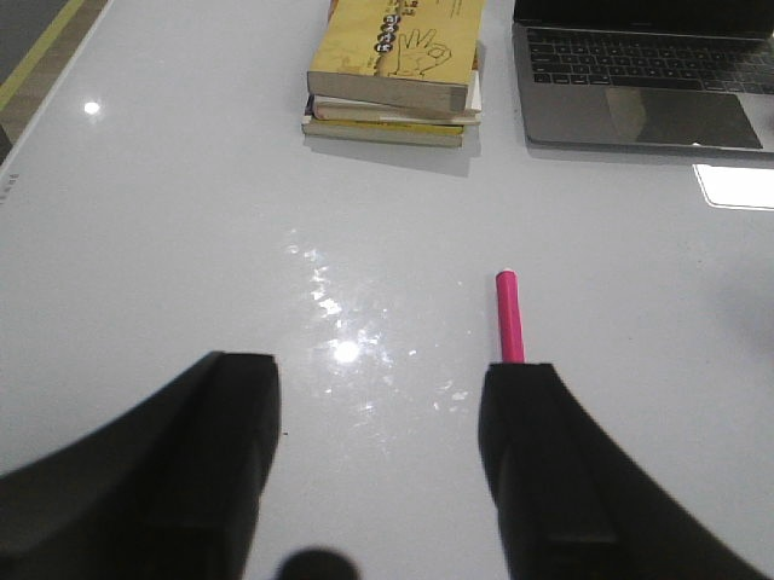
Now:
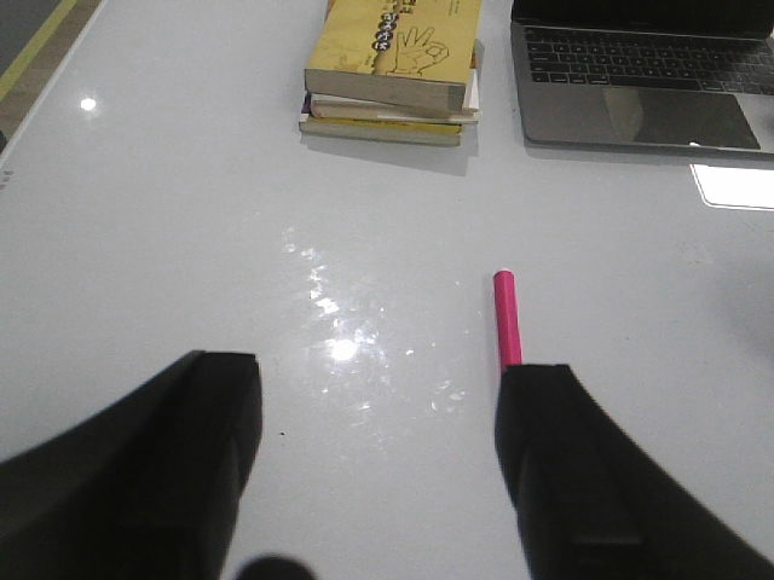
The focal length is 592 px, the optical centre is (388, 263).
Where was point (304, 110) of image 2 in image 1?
[307, 112]
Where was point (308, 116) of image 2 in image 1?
[311, 118]
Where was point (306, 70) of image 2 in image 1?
[309, 72]
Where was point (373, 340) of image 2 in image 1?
[376, 340]
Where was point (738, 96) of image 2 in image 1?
[740, 95]
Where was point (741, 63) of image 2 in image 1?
[743, 63]
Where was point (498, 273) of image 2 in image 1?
[501, 273]
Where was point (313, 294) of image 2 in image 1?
[316, 295]
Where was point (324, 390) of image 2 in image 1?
[328, 391]
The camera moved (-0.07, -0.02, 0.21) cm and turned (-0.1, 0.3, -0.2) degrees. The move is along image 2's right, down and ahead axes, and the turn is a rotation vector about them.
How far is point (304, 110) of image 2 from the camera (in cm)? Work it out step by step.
Match in image 1: (307, 112)
Lens distortion: small
With the camera's turn undone = (307, 112) rotated by (0.1, -0.3, 0.2) degrees = (304, 111)
Parallax in y = 111 − 110 = 1 px, too small to triangulate
Depth ≈ 56.3 cm
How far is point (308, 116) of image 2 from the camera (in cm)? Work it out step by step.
Match in image 1: (311, 118)
Lens distortion: small
With the camera's turn undone = (311, 118) rotated by (0.1, -0.3, 0.2) degrees = (308, 117)
Parallax in y = 117 − 116 = 1 px, too small to triangulate
Depth ≈ 55.9 cm
